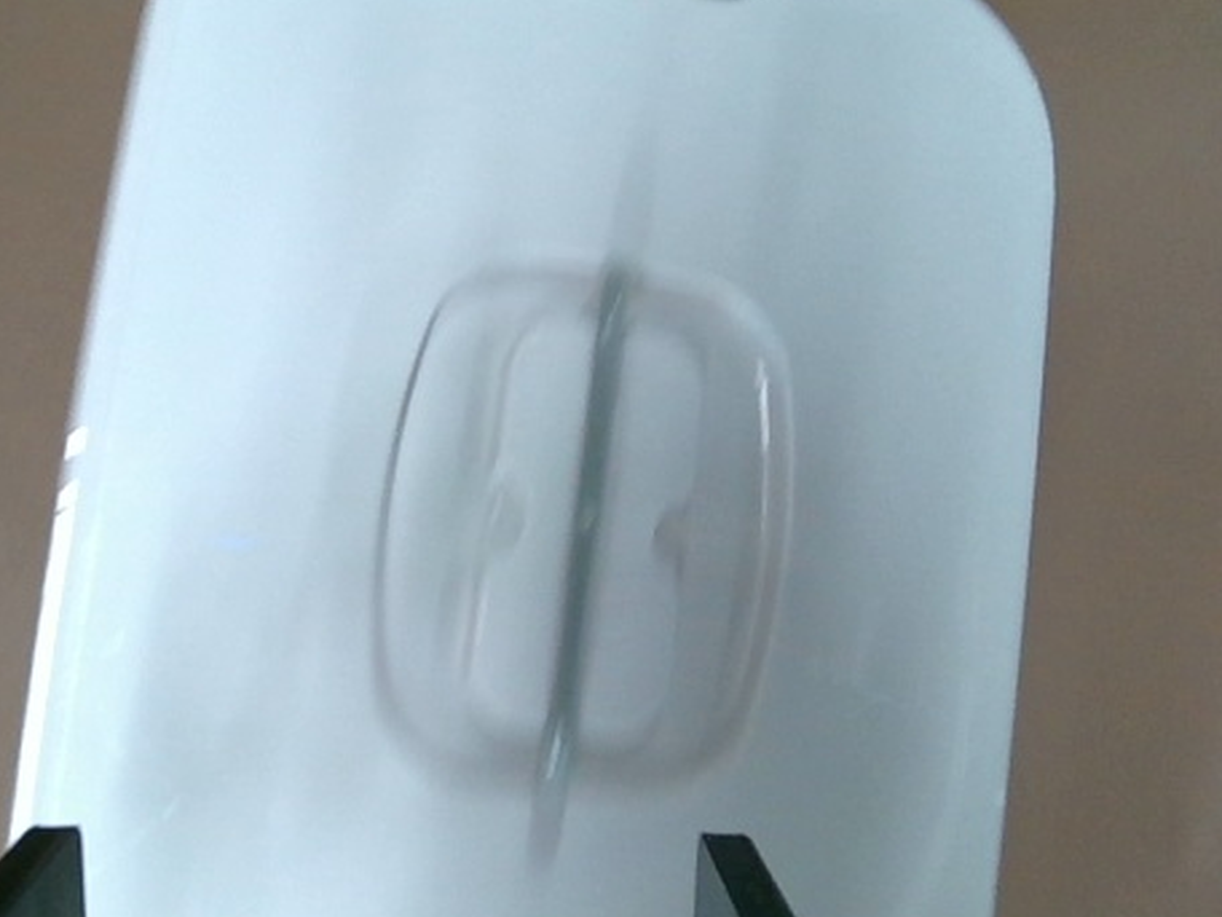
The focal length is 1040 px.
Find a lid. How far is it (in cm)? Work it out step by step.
Location: (263, 293)
Opposite edges: (66, 451), (1027, 545)
Size in the image = sqrt((1027 - 66)^2 + (545 - 451)^2) = 966 px
Physical size ≈ 25.2 cm
Depth = focal length * physical size / size in the image = 1040 * 25.2 / 966 = 27.1 cm
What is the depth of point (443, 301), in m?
0.264
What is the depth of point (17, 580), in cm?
36.9
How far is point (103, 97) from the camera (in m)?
0.379
